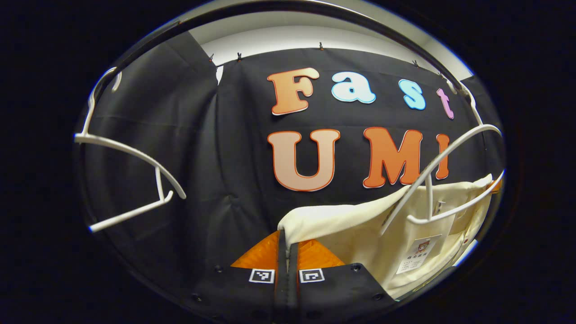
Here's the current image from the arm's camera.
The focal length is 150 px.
Input: How far away does pixel [312, 257] sit from the point where this was shot? Roughly is fine.
Output: 0.09 m
Input: How far away does pixel [355, 72] sit from the point where this was shot? Roughly is fine.
Output: 0.63 m
Input: How far away does pixel [303, 87] sit from the point where this was shot? Roughly is fine.
Output: 0.68 m
Input: How far away does pixel [286, 154] sit from the point where this was shot? Roughly is fine.
Output: 0.71 m
Input: How far away does pixel [335, 164] sit from the point where this was shot? Roughly is fine.
Output: 0.66 m
Input: How far away does pixel [255, 198] sit from the point where this was shot? Roughly is fine.
Output: 0.80 m
Input: Estimate, in the real 3D scene, the distance from pixel [255, 198] to pixel [303, 87]. Roughly is fine.
Output: 0.76 m
